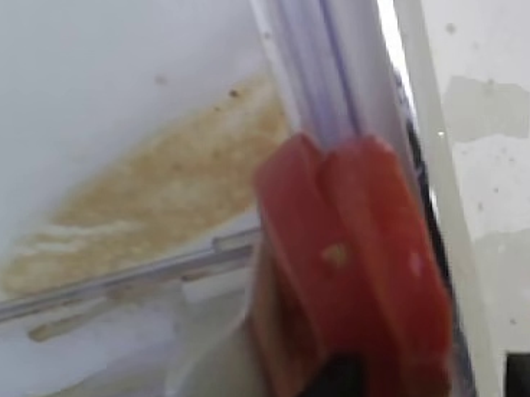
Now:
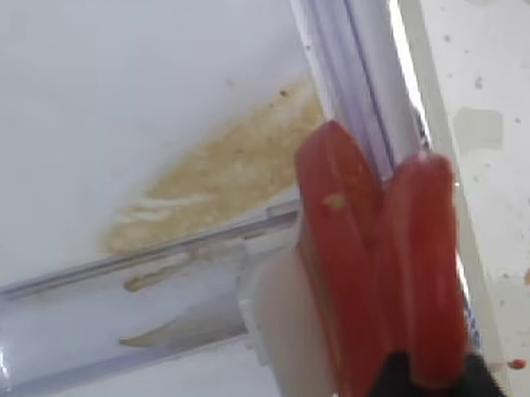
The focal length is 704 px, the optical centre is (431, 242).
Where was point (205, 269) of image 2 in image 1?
[133, 314]
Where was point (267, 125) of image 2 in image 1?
[212, 135]
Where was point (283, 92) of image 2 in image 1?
[233, 93]
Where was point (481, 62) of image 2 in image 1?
[494, 60]
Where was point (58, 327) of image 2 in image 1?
out of view
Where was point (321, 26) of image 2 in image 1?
[285, 8]
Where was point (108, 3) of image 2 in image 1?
out of view
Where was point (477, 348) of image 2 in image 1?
out of view
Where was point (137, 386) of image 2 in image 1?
out of view
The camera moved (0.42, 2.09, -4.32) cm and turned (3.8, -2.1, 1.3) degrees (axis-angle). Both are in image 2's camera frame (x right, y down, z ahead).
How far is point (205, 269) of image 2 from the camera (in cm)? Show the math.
In image 1: (133, 314)
Lens distortion: small
With the camera's turn undone = (133, 314) rotated by (-3.8, 2.1, -1.3) degrees = (163, 367)
Disparity in y = 367 − 269 = 98 px
Pixels from centre = 367 − 242 = 125 px
Depth = (focal length × move down − pixels from centre × move ahead) / disparity = (704 × 2.09 − 125 × (-4.32)) / 98 = (1471.36 − (-540)) / 98 = 2011.36 / 98 = 20.5 cm
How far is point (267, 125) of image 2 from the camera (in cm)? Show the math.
In image 1: (212, 135)
Lens distortion: small
With the camera's turn undone = (212, 135) rotated by (-3.8, 2.1, -1.3) degrees = (240, 188)
Disparity in y = 188 − 125 = 63 px
Pixels from centre = 188 − 242 = -54 px
Depth = (focal length × move down − pixels from centre × move ahead) / disparity = (704 × 2.09 − (-54) × (-4.32)) / 63 = (1471.36 − 233.28) / 63 = 1238.08 / 63 = 19.7 cm
